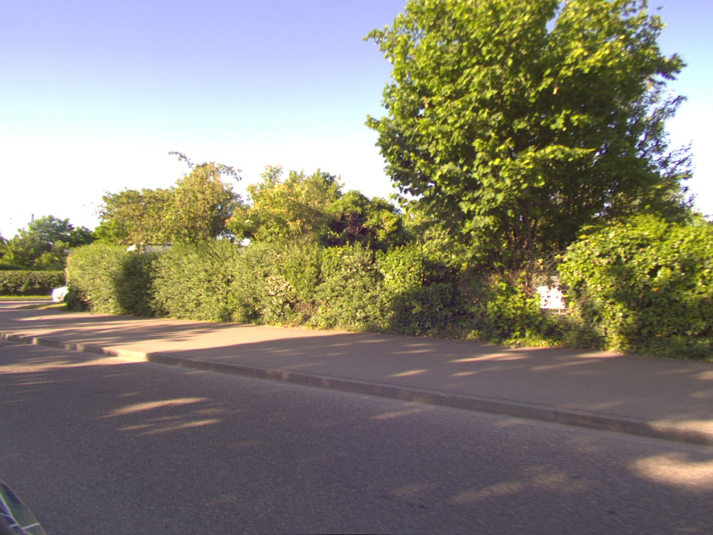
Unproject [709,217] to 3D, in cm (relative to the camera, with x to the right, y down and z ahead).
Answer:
(525, -72, 673)

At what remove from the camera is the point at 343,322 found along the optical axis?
9.93 meters

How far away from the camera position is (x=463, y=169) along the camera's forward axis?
7634 mm

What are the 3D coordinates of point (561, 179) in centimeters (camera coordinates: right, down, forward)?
(374, -156, 823)

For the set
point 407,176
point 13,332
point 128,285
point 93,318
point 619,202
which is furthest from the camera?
point 128,285

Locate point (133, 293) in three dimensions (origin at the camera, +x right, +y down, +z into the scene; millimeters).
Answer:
(-7044, 788, 13898)

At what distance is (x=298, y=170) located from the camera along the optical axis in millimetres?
11682

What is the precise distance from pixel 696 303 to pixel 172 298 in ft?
40.3

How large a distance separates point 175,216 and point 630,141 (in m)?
11.0

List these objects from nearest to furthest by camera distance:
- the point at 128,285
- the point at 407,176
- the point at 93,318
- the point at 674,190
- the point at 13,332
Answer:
the point at 407,176 → the point at 674,190 → the point at 13,332 → the point at 93,318 → the point at 128,285

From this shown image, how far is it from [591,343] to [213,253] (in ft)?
30.5

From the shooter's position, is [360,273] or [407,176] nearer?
[407,176]

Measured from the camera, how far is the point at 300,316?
1082 centimetres

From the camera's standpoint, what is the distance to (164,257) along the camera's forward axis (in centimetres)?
1315

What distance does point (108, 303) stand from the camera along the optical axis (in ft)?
49.4

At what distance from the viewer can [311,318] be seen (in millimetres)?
10459

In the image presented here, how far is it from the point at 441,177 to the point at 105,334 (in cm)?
766

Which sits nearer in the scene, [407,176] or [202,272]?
[407,176]

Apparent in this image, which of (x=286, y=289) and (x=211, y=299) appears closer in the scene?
(x=286, y=289)

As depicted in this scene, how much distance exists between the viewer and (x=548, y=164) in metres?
7.11

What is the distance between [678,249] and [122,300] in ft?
47.6

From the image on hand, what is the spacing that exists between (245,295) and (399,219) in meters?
5.39

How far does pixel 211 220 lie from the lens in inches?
499
